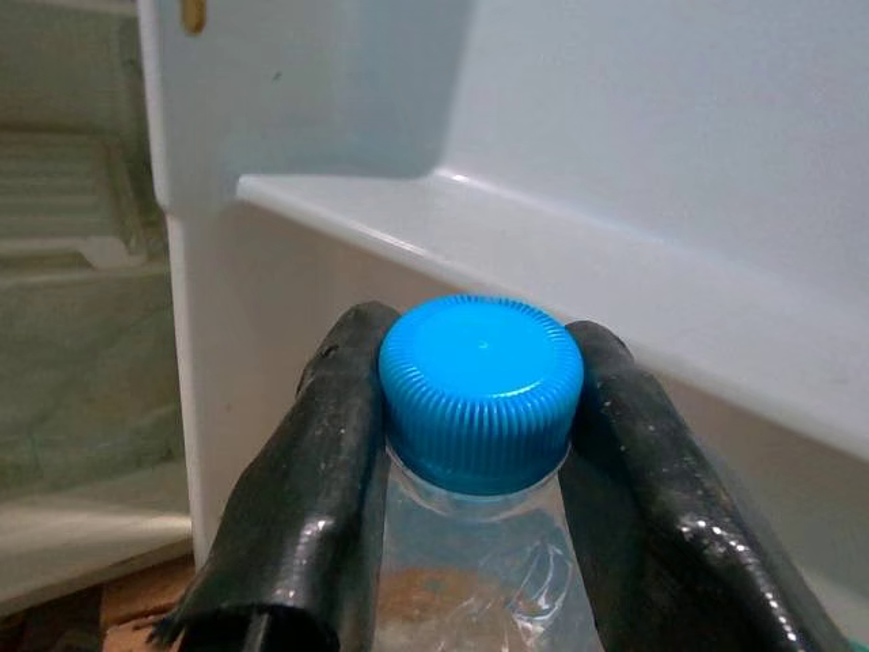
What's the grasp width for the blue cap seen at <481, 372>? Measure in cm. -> 2.6 cm
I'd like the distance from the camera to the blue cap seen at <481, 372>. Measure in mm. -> 74 mm
